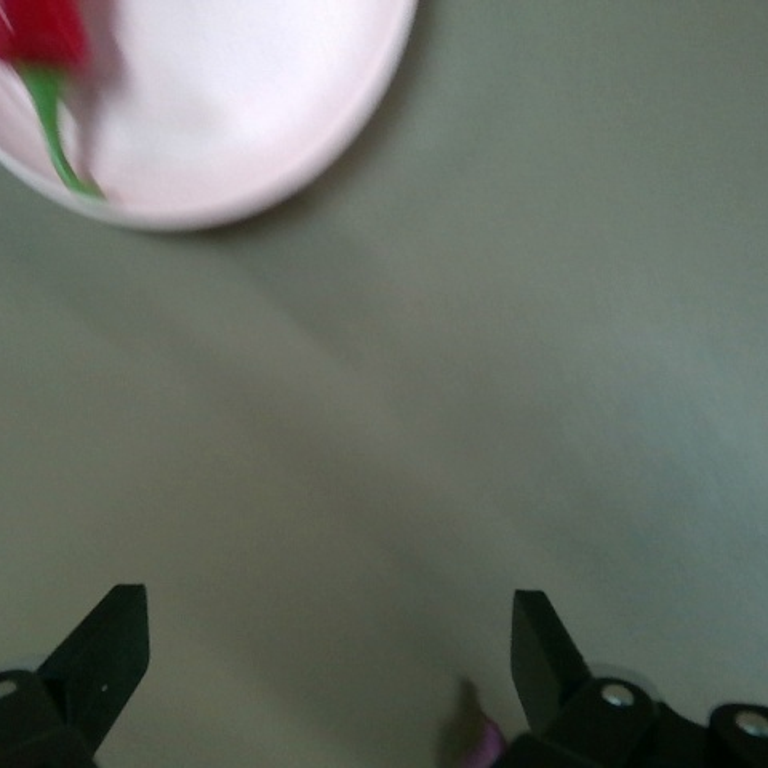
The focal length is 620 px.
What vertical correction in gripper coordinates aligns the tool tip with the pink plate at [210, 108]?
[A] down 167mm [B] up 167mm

[B] up 167mm

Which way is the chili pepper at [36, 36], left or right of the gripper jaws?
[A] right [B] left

[B] left

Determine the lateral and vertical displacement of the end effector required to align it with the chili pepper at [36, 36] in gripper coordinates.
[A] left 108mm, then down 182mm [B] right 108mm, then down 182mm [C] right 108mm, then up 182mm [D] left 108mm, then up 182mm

[D] left 108mm, then up 182mm

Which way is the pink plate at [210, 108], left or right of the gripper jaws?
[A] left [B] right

[A] left

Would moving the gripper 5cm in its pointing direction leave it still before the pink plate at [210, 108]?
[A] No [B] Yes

[B] Yes

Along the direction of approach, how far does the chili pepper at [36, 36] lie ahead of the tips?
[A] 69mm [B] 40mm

[A] 69mm

